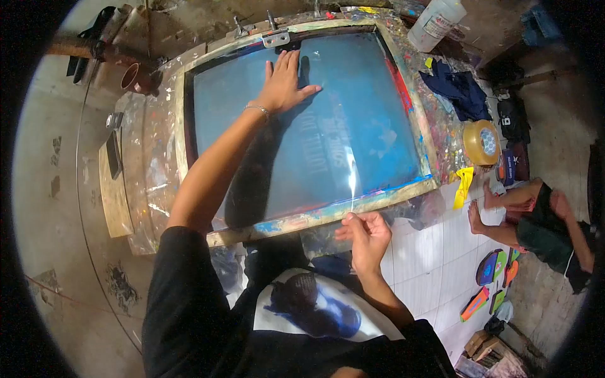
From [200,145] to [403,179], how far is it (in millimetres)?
463

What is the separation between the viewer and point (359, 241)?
0.31 meters

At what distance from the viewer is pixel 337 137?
38.3cm

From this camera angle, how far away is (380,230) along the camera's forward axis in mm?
323

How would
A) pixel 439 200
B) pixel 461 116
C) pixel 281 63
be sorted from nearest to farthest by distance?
1. pixel 281 63
2. pixel 461 116
3. pixel 439 200

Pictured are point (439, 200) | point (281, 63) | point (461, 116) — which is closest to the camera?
point (281, 63)

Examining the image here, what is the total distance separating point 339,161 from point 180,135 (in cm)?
35.6

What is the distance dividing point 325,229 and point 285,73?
326mm

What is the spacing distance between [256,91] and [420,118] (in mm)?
360

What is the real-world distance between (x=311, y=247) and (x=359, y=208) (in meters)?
0.14

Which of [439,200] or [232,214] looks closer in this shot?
[232,214]

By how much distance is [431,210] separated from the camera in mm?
881

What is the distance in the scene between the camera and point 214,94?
1.237 ft

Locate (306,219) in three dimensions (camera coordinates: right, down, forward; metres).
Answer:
(-0.005, 0.057, 0.352)

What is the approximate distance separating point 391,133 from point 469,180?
0.27 metres

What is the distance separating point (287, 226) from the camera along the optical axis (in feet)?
1.15

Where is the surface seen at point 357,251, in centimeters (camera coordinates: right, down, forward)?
(8.3, 10.8, 31.2)

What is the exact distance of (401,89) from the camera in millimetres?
361

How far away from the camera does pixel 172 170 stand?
392mm

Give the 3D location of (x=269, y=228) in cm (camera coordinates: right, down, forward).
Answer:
(-7.4, 7.4, 35.2)

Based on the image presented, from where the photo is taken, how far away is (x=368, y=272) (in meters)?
0.30

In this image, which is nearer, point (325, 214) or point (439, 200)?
point (325, 214)

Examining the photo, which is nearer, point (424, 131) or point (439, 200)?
point (424, 131)
